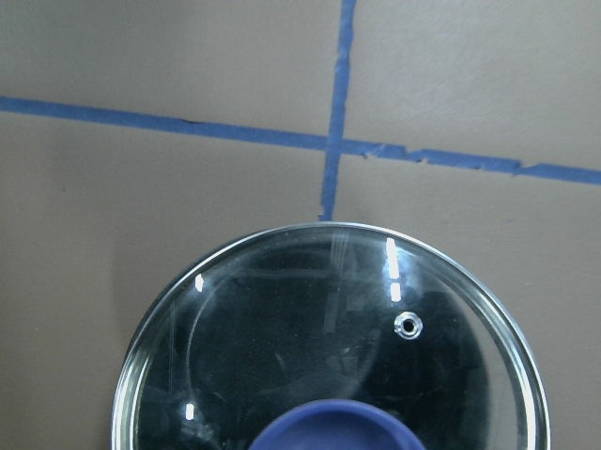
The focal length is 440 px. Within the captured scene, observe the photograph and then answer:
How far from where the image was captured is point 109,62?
0.292m

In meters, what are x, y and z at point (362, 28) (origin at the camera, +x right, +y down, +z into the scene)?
(0.042, -0.135, 0.297)

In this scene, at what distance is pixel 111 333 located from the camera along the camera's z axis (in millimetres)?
286

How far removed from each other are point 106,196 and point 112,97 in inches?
2.63

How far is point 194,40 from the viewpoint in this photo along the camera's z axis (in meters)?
0.294

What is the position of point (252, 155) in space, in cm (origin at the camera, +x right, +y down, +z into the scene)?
(-3.3, -4.9, 29.2)

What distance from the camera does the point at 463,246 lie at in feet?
0.962

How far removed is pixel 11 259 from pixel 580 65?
0.405 m

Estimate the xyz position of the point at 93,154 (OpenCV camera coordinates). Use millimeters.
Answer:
(-138, -49, 290)

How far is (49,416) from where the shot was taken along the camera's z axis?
283 mm

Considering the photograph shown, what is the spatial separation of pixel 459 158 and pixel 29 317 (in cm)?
30.4

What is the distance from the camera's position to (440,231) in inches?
11.54

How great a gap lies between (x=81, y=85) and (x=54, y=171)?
0.196ft

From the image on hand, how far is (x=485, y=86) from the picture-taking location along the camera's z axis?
0.297m

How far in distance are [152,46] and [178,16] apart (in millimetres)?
27

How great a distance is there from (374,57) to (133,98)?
164 mm

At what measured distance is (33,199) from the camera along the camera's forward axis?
0.288m

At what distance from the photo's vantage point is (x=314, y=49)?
0.295 m
